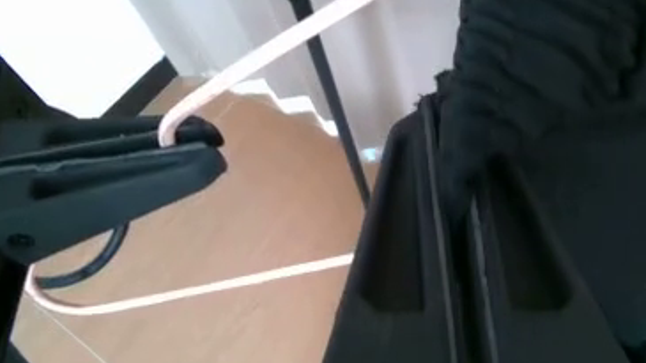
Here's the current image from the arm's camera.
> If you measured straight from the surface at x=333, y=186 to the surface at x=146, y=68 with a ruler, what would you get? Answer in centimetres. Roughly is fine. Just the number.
72
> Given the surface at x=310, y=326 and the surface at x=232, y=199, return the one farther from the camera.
surface at x=232, y=199
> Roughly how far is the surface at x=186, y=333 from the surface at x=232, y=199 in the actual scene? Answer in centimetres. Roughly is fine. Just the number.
35
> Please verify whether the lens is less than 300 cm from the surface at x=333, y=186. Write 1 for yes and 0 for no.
1
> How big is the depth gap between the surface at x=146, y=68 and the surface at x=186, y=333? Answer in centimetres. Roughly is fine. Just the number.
40
